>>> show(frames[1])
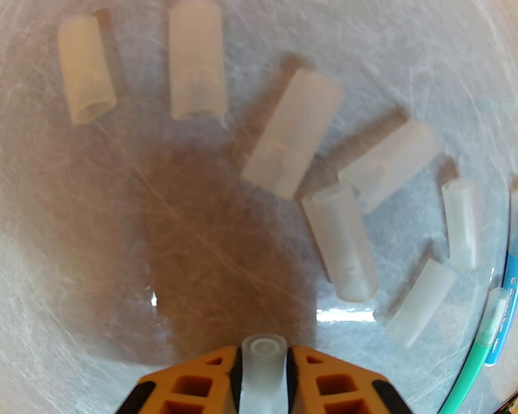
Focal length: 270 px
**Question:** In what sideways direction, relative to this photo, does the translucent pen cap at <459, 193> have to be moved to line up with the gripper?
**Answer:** Left.

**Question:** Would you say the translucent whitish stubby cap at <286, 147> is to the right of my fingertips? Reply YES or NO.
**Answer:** YES.

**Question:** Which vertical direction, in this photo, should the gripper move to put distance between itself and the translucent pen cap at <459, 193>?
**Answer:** Down.

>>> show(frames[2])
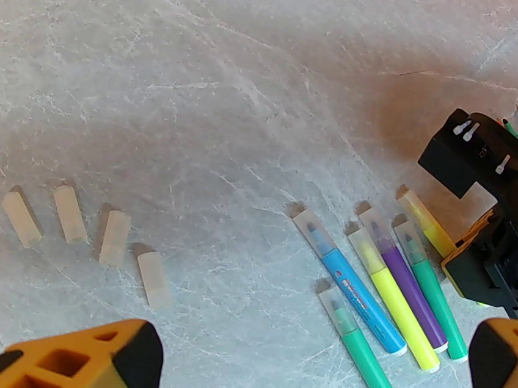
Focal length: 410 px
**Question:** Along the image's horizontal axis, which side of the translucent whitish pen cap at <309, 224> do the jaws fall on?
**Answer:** Left.

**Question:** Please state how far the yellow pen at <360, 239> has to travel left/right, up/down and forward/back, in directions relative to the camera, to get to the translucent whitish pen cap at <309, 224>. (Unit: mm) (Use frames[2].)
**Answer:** Left by 39mm / up by 14mm / back by 9mm.

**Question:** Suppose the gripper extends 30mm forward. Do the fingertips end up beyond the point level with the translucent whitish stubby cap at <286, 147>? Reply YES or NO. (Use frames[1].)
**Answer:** YES.

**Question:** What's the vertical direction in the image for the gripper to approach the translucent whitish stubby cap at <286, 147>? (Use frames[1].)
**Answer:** Up.

